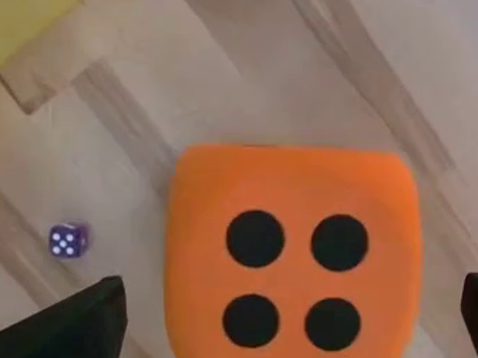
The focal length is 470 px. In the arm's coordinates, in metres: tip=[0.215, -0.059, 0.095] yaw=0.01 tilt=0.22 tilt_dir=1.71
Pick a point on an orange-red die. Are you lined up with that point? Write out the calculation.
Orange-red die: at (289, 270)
Spot straight below the gripper: (298, 273)
Offset right in the image ~ -0.003 m
Offset up in the image ~ 0.001 m
Image right, in the arm's axes = (cos(yaw), sin(yaw)) = (cos(0.01), sin(0.01)) = (1.000, 0.010)
Image up, in the arm's axes = (-sin(yaw), cos(yaw)) = (-0.010, 1.000)
Move = offset right * image right + offset up * image up = -0.003 * (1.000, 0.010) + 0.001 * (-0.010, 1.000) = (-0.003, 0.001) m
Target = tip + move = (0.215, -0.059) + (-0.003, 0.001) = (0.212, -0.058) m
Length of the move = sqrt((-0.003)**2 + 0.001**2) = 0.003 m
Lined up (within 0.02 m)? 0.003 < 0.02, so yes
